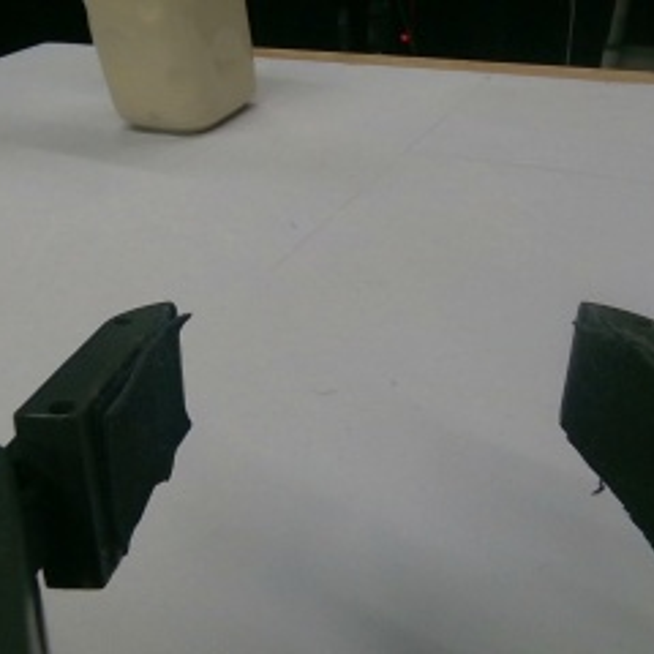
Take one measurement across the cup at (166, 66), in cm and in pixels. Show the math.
True size ≈ 9.4 cm
Endpoints: (102, 66), (252, 66)
Apparent size = 252 - 102 = 150 px
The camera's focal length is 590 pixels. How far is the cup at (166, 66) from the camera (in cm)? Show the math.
Distance from the camera = focal length × true size / apparent size = 590 × 9.4 / 150 = 37.0 cm
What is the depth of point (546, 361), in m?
0.19
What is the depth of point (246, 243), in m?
0.27
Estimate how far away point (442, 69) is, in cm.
44.8
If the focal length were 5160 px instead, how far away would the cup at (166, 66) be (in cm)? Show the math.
Distance from the camera = focal length × true size / apparent size = 5160 × 9.4 / 150 = 323.4 cm
